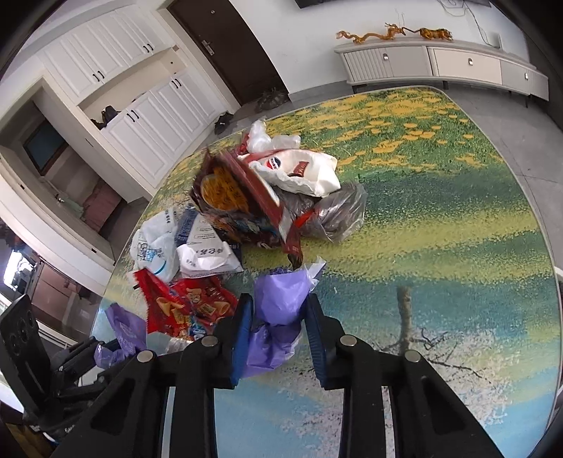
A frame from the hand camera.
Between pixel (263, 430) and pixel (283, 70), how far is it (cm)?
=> My estimate is 211.2 centimetres.
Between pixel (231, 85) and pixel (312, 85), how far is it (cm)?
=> My estimate is 134.2 centimetres.
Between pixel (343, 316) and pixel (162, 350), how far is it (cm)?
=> My estimate is 17.1 centimetres.
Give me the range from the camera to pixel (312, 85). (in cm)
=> The depth is 148.3 centimetres.
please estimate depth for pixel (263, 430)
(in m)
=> Looks like 0.098 metres.
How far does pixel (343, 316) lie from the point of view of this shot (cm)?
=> 12.0 centimetres.
